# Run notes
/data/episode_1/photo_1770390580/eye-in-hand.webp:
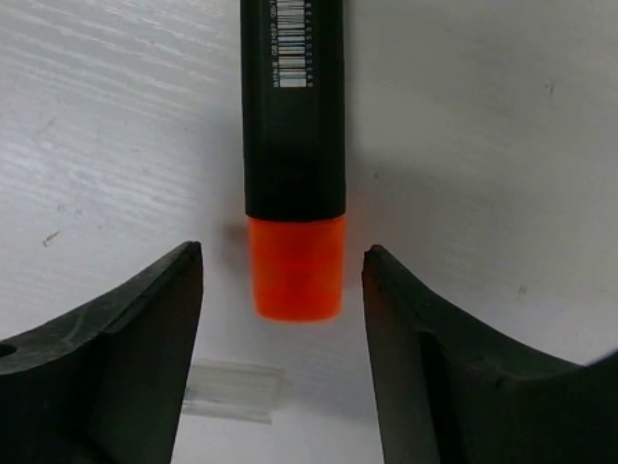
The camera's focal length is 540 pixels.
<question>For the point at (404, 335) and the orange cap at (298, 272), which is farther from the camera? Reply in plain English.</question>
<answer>Measured from the camera, the farther of the point at (404, 335) and the orange cap at (298, 272) is the orange cap at (298, 272).</answer>
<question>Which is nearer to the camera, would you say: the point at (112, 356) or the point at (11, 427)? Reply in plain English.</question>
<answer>Of the point at (11, 427) and the point at (112, 356), the one nearer the lens is the point at (11, 427).</answer>
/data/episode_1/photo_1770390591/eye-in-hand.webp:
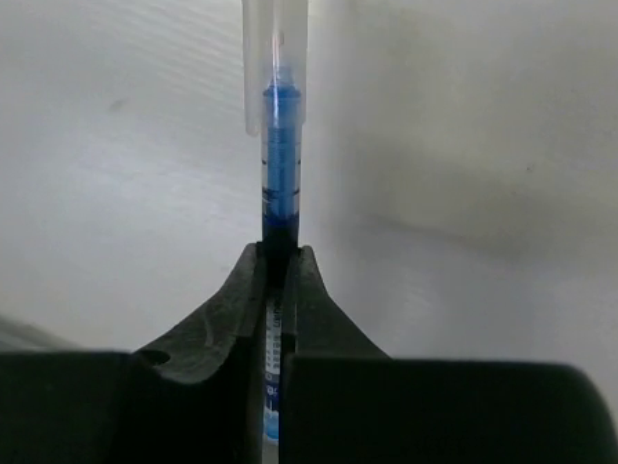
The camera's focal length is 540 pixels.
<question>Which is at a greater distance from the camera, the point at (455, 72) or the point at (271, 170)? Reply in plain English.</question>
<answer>Of the point at (455, 72) and the point at (271, 170), the more distant from the viewpoint is the point at (455, 72).</answer>
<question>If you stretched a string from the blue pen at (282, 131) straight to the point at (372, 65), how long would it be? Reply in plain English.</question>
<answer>In the real scene, the blue pen at (282, 131) and the point at (372, 65) are separated by 2.5 inches, point to point.</answer>
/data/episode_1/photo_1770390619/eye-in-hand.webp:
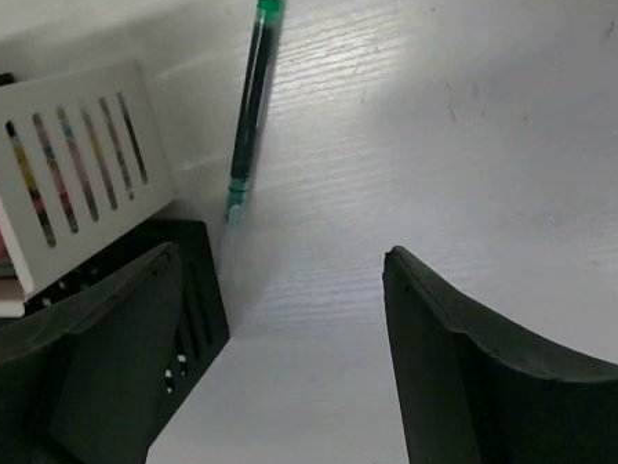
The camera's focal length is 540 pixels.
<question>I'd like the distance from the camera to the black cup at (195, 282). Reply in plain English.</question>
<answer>Seen from the camera, the black cup at (195, 282) lies at a depth of 11.0 inches.</answer>
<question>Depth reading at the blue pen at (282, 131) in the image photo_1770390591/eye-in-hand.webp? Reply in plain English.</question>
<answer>Along the camera's viewing axis, the blue pen at (282, 131) in the image photo_1770390591/eye-in-hand.webp is 4.9 inches out.</answer>
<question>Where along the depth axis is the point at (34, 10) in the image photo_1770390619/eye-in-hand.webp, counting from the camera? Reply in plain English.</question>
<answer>The point at (34, 10) in the image photo_1770390619/eye-in-hand.webp has a depth from the camera of 10.5 inches.</answer>
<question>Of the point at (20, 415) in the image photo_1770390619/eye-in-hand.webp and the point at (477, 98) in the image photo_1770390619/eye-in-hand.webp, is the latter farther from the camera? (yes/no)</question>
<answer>yes</answer>
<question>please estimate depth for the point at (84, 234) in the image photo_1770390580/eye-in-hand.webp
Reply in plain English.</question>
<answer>Measured from the camera, the point at (84, 234) in the image photo_1770390580/eye-in-hand.webp is 6.4 inches away.</answer>
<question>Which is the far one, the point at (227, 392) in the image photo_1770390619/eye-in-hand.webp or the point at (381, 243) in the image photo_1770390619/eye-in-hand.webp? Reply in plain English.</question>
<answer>In terms of distance to the camera, between the point at (227, 392) in the image photo_1770390619/eye-in-hand.webp and the point at (381, 243) in the image photo_1770390619/eye-in-hand.webp the larger belongs to the point at (227, 392) in the image photo_1770390619/eye-in-hand.webp.</answer>
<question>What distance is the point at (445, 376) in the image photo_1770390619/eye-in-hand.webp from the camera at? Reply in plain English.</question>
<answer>The estimated depth of the point at (445, 376) in the image photo_1770390619/eye-in-hand.webp from the camera is 3.4 inches.</answer>
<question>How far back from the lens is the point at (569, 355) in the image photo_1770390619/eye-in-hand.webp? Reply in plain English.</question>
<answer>The point at (569, 355) in the image photo_1770390619/eye-in-hand.webp has a depth from the camera of 3.1 inches.</answer>
